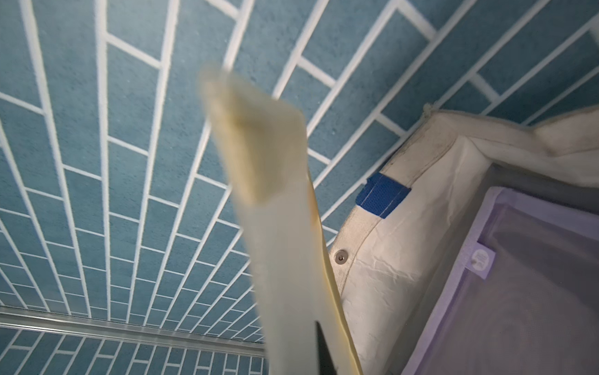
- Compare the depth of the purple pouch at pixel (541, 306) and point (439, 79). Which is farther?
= point (439, 79)
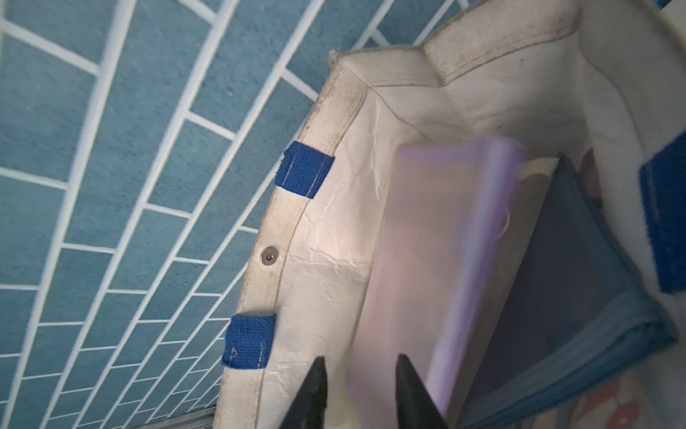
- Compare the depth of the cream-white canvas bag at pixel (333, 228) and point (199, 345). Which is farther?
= point (199, 345)
